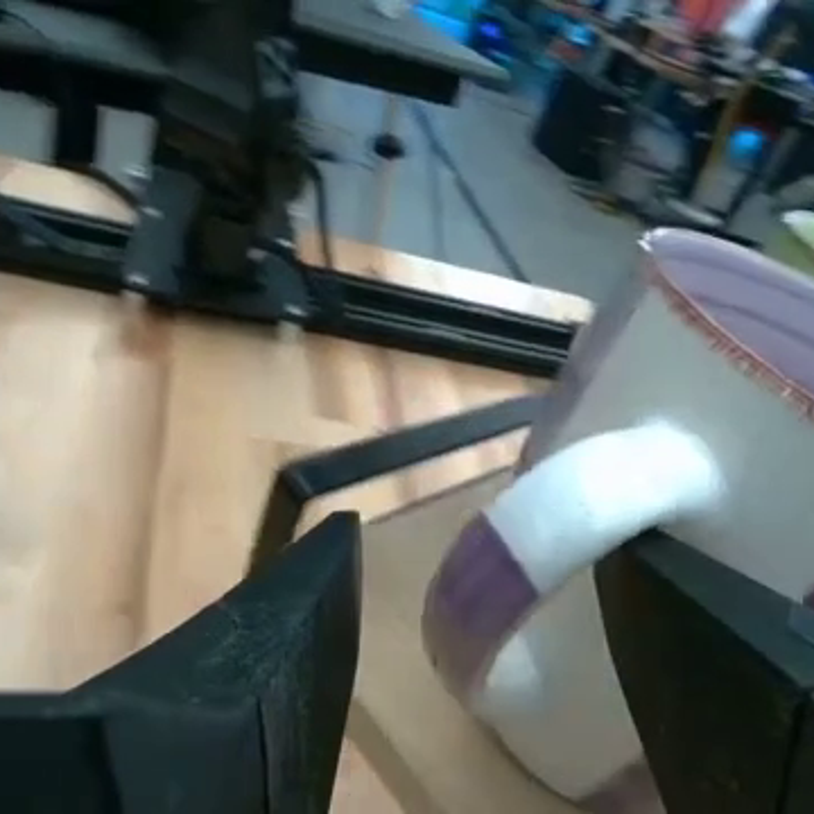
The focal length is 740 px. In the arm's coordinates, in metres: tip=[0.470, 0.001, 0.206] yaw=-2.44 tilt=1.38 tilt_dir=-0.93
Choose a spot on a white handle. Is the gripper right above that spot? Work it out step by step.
White handle: pixel (607, 489)
Spot straight below the gripper: below the image
Error right in the image ≈ 0.008 m
Error up in the image ≈ -0.008 m (as if seen from straight overhead; perspective puts the point's pixel above the landing spot)
Image right, in the arm's axes = (cos(yaw), sin(yaw)) = (cos(-2.44), sin(-2.44)) = (-0.764, -0.645)
Image up, in the arm's axes = (-sin(yaw), cos(yaw)) = (0.645, -0.764)
Move = error right · image right + error up · image up = 0.008 · (-0.764, -0.645) + (-0.008) · (0.645, -0.764) = (-0.011, 0.001) m
New position = tip + move = (0.470, 0.001) + (-0.011, 0.001) = (0.459, 0.002) m
Length of the move = √((-0.011)² + 0.001²) = 0.011 m
Lined up (within 0.02 m)? 0.011 < 0.02, so yes
